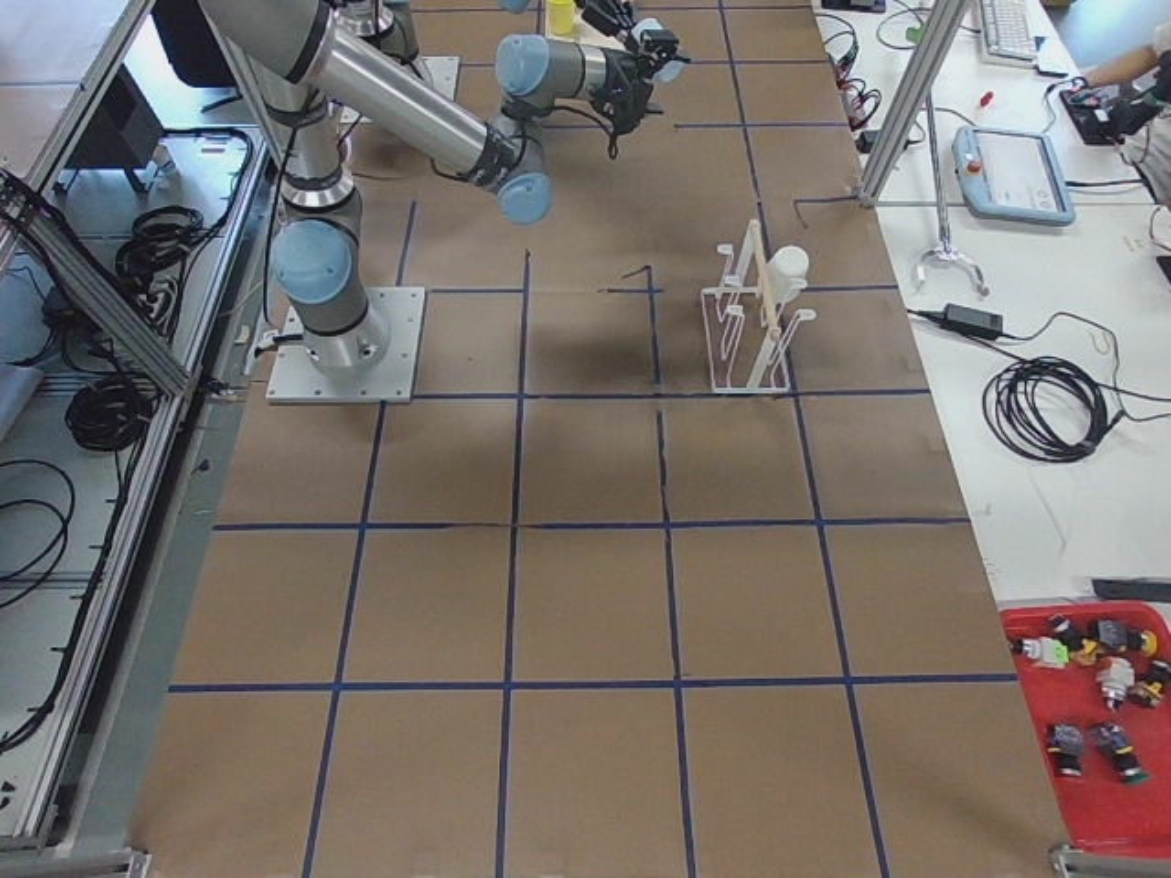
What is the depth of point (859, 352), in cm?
122.0
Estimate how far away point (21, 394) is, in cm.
193.8
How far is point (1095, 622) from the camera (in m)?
1.025
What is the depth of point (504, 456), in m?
1.121
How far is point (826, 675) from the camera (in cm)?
94.3
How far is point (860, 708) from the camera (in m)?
0.923
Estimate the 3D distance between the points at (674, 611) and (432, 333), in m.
0.659
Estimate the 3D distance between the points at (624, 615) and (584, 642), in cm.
7.1
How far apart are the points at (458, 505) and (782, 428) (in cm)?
55.4
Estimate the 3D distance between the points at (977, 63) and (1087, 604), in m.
1.457
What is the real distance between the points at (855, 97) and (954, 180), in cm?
32.0
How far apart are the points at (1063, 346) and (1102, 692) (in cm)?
65.9
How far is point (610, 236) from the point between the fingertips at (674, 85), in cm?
31.9
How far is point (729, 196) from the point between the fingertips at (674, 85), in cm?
34.7
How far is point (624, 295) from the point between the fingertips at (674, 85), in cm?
36.7
